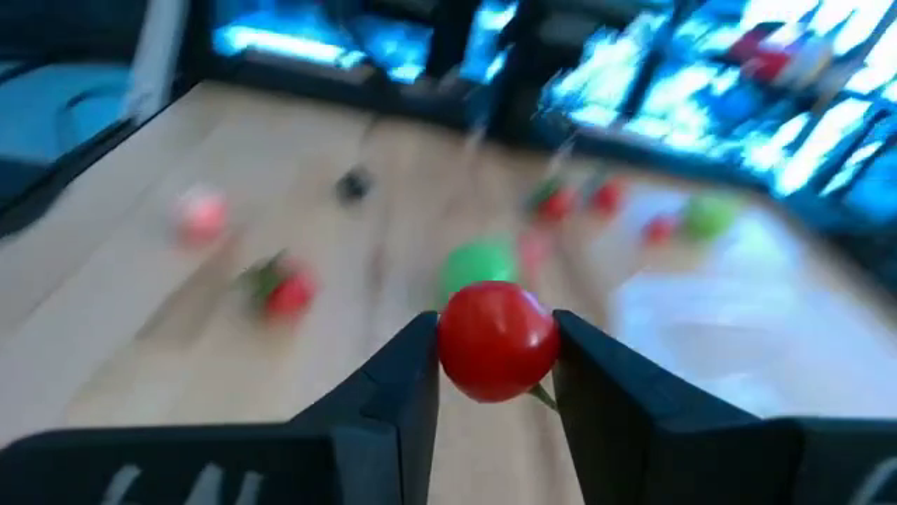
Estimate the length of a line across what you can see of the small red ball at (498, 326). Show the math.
True size ≈ 2.5 cm
Endpoints: (495, 402), (501, 281)
Apparent size = √((501 − 495)² + (402 − 281)²) = 121 px
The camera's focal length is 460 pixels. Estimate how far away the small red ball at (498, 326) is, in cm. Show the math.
Depth = focal length × true size ÷ apparent size = 460 × 2.5 ÷ 121 = 9.5 cm
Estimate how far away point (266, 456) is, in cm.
3.5
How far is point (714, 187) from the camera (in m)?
0.611
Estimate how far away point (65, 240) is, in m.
0.276
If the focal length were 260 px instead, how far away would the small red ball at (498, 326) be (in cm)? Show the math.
Depth = focal length × true size ÷ apparent size = 260 × 2.5 ÷ 121 = 5.4 cm
